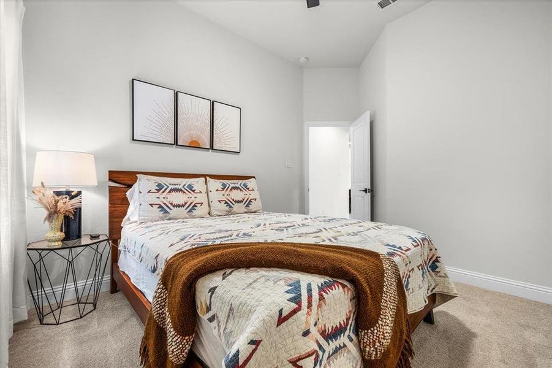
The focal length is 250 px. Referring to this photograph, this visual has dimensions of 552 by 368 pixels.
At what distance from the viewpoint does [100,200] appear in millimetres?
2279

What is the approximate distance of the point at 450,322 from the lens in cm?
178

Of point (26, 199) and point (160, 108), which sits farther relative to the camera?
point (160, 108)

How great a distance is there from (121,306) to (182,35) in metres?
2.80

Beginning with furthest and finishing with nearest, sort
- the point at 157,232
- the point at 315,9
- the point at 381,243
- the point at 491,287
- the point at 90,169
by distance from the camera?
the point at 315,9, the point at 491,287, the point at 90,169, the point at 157,232, the point at 381,243

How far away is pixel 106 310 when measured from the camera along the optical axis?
6.38ft

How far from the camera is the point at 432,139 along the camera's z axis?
2801 mm

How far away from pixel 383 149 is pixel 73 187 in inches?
137

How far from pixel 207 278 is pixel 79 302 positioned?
6.22 feet

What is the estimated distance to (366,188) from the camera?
11.8ft

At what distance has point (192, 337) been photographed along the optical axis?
0.91m

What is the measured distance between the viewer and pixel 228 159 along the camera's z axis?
10.7 ft

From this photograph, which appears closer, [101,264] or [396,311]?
[396,311]

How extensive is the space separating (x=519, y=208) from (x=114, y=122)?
3.83 m

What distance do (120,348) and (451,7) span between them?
13.6ft

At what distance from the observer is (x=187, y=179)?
97.6 inches

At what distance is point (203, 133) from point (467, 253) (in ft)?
10.4

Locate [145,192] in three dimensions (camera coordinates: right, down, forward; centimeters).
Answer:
(-111, 7, 211)

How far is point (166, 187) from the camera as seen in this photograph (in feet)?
7.34

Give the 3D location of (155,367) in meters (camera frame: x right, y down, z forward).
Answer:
(-0.47, 0.71, 0.96)

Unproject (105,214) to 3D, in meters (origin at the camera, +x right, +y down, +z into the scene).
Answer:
(-1.58, 0.29, 2.30)

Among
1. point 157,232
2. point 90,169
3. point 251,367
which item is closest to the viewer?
point 251,367

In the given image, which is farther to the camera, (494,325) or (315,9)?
(315,9)
